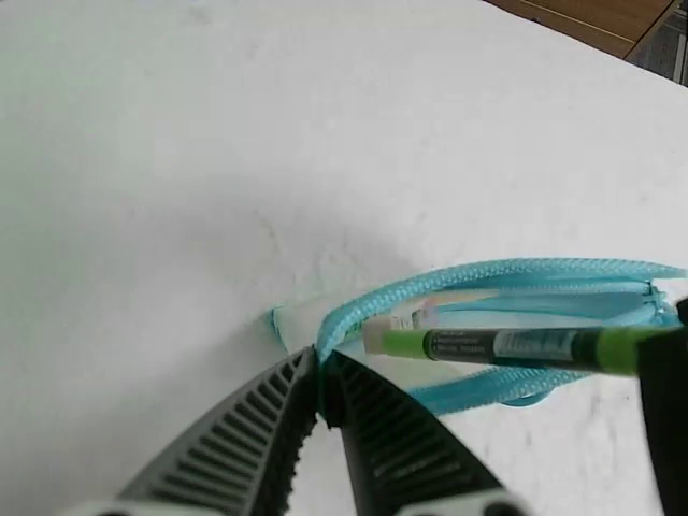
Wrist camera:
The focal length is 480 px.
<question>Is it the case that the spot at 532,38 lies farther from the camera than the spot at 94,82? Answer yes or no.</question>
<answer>Yes.</answer>
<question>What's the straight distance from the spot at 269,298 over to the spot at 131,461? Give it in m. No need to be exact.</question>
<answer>0.13 m.</answer>
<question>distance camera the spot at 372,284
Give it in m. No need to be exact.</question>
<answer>0.35 m.</answer>
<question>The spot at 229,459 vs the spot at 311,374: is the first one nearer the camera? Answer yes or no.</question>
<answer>Yes.</answer>
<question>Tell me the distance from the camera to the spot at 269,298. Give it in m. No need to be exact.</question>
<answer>0.33 m.</answer>
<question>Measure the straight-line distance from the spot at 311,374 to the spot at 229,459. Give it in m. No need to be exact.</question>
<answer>0.04 m.</answer>
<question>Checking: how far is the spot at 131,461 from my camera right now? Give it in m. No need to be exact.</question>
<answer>0.29 m.</answer>
